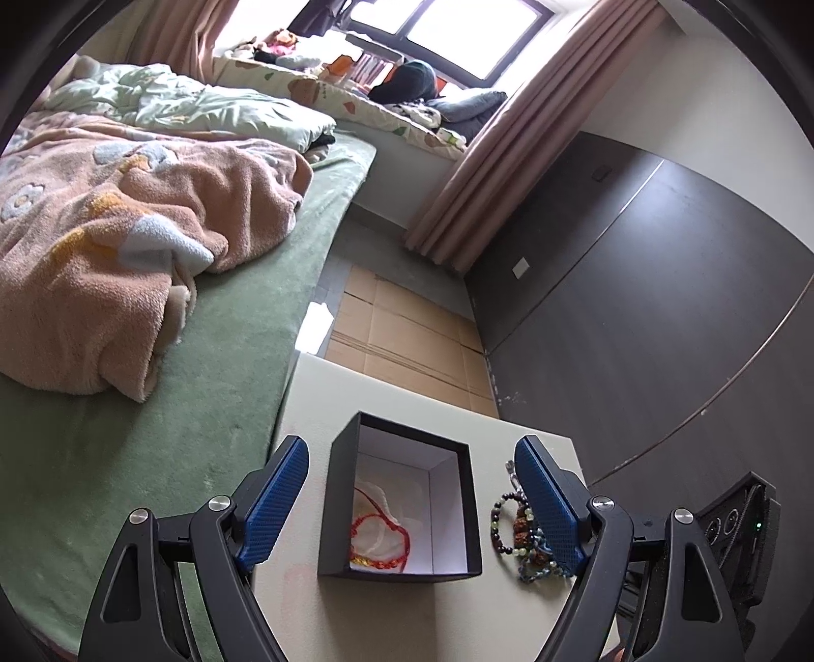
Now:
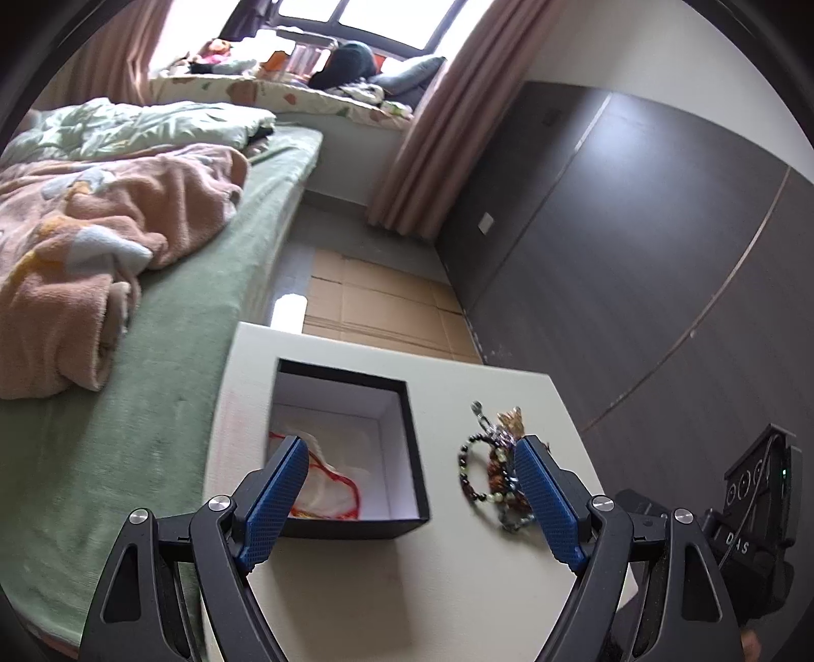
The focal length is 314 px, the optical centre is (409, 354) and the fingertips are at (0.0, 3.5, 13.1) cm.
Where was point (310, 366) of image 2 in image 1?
[386, 422]
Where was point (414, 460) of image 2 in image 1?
[470, 519]
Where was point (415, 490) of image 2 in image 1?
[466, 547]
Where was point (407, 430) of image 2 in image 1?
[463, 490]
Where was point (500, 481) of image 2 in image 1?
[525, 537]
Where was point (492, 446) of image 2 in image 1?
[520, 505]
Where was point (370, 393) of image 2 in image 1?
[432, 451]
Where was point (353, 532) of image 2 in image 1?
[399, 579]
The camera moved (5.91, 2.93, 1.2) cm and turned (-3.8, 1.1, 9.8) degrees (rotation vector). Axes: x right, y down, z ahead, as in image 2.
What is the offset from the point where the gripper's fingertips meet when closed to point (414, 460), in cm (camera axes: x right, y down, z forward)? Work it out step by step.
Same point in image 1: (470, 519)
Lens distortion: too large to triangulate
Depth ≈ 21.1 cm
Right of the camera ≈ 0.4 cm
Down from the camera ≈ 7.4 cm
From the fingertips = (right, down, depth) − fingertips = (0.4, 7.4, 21.1) − (0.0, 3.5, 13.1) = (0.4, 3.9, 8.0) cm
Between the fingers? no
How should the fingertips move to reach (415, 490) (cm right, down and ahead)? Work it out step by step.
Same point in image 1: (466, 547)
Lens distortion: too large to triangulate
Depth ≈ 19.9 cm
Right of the camera ≈ 0.4 cm
Down from the camera ≈ 9.2 cm
From the fingertips = (right, down, depth) − fingertips = (0.4, 9.2, 19.9) − (0.0, 3.5, 13.1) = (0.4, 5.7, 6.8) cm
Between the fingers? no
